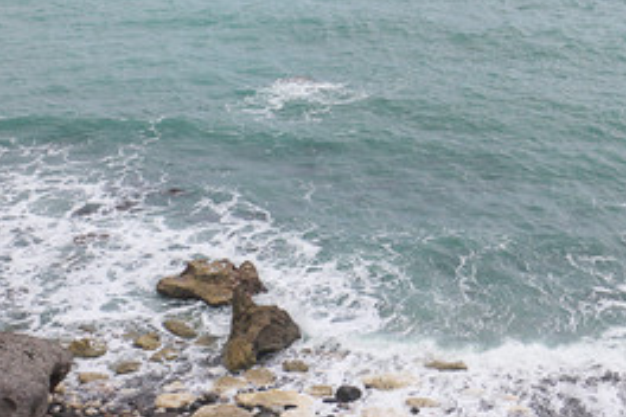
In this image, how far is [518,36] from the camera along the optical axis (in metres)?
44.7

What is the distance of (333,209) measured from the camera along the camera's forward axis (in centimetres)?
3098

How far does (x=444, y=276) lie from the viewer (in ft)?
89.7

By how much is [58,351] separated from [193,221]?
9272mm

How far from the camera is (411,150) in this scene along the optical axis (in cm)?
3416

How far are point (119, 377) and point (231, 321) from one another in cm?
325

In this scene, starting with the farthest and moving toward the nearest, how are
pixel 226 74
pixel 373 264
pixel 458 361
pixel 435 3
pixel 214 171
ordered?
pixel 435 3 > pixel 226 74 > pixel 214 171 > pixel 373 264 > pixel 458 361

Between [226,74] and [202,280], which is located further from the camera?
[226,74]

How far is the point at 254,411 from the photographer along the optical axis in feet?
72.2

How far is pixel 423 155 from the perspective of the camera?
33.8 m

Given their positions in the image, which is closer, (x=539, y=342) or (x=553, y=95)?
(x=539, y=342)

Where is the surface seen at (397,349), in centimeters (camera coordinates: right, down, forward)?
(212, 345, 2438)

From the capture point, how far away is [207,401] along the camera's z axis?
22524 mm

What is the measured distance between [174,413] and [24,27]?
1197 inches

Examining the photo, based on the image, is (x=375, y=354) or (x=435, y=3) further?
(x=435, y=3)

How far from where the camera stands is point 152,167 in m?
33.9

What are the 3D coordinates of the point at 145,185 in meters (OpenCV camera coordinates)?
(-5.41, -0.80, 32.72)

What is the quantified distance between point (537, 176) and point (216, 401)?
14.6 meters

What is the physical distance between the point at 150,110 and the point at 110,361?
51.3ft

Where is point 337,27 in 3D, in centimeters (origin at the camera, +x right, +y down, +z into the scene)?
(120, -875, 4626)

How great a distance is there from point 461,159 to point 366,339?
10637mm

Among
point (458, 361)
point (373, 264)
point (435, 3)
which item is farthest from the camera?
point (435, 3)

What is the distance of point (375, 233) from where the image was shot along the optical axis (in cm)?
2962
